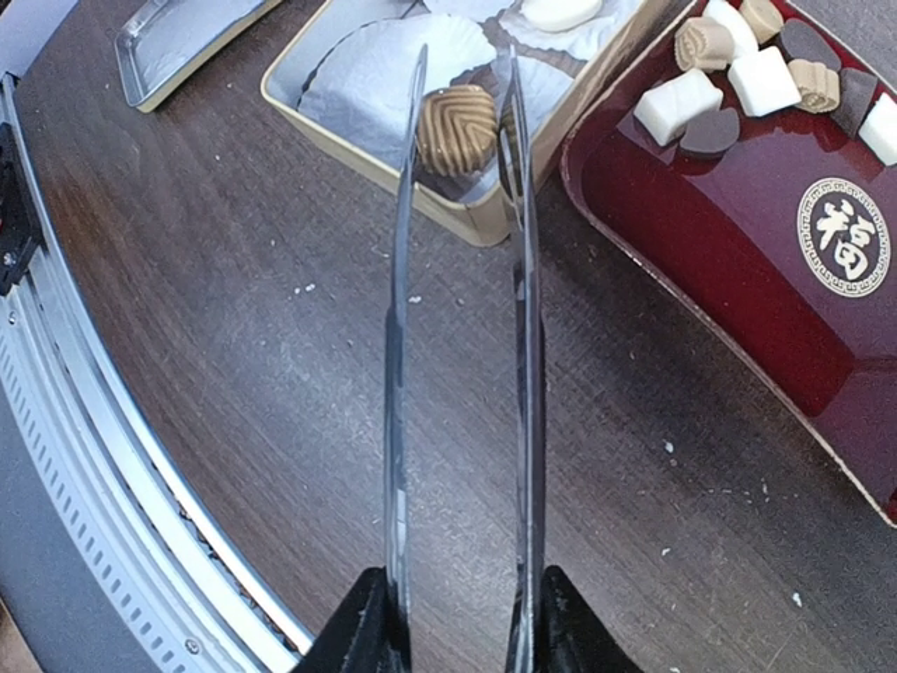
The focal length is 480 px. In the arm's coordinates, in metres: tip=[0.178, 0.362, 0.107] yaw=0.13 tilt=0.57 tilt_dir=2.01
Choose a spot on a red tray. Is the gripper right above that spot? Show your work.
Red tray: pixel (711, 227)
Spot straight below the gripper: (508, 495)
Offset right in the picture ≈ 0.089 m
Offset up in the picture ≈ 0.105 m
Picture right, in the arm's axes = (cos(yaw), sin(yaw)) = (cos(0.13), sin(0.13)) = (0.992, 0.130)
Picture up, in the arm's axes = (-sin(yaw), cos(yaw)) = (-0.130, 0.992)
Move = offset right · picture right + offset up · picture up = 0.089 · (0.992, 0.130) + 0.105 · (-0.130, 0.992) = (0.075, 0.116) m
Goal = tip + move = (0.178, 0.362) + (0.075, 0.116) = (0.253, 0.478) m
Distance to move = √(0.075² + 0.116²) = 0.138 m
Lined up (within 0.02 m)? 0.138 ≥ 0.02, so no
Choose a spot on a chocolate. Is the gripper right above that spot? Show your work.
Chocolate: pixel (802, 41)
Spot straight below the gripper: (508, 495)
Offset right in the picture ≈ 0.153 m
Offset up in the picture ≈ 0.193 m
Picture right, in the arm's axes = (cos(yaw), sin(yaw)) = (cos(0.13), sin(0.13)) = (0.992, 0.130)
Picture up, in the arm's axes = (-sin(yaw), cos(yaw)) = (-0.130, 0.992)
Move = offset right · picture right + offset up · picture up = 0.153 · (0.992, 0.130) + 0.193 · (-0.130, 0.992) = (0.127, 0.211) m
Goal = tip + move = (0.178, 0.362) + (0.127, 0.211) = (0.305, 0.573) m
Distance to move = √(0.127² + 0.211²) = 0.246 m
Lined up (within 0.02 m)? 0.246 ≥ 0.02, so no
